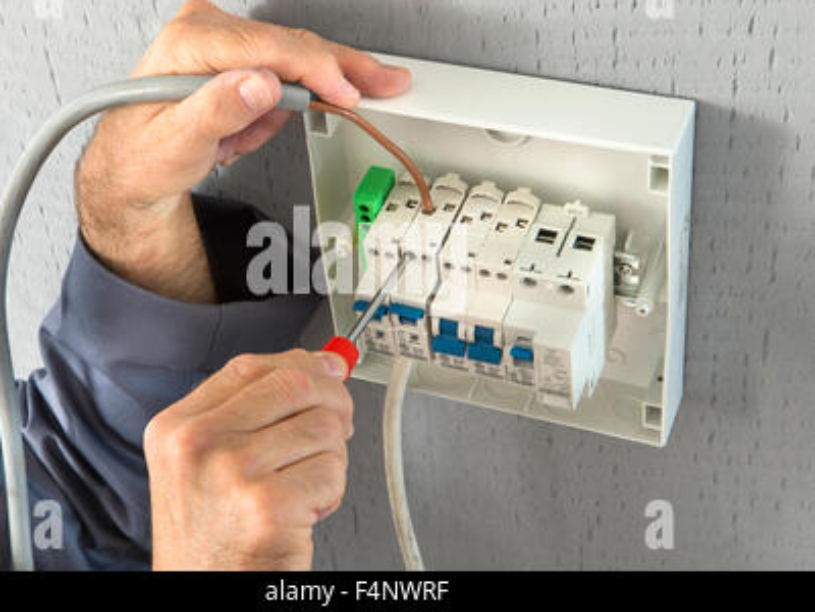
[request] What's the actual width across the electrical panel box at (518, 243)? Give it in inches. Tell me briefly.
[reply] Best guess: 7.9 inches.
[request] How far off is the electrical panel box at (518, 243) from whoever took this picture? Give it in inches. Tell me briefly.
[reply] Looks like 29.6 inches.
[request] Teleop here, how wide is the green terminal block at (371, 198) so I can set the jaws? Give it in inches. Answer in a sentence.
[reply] I'd put it at 0.6 inches.
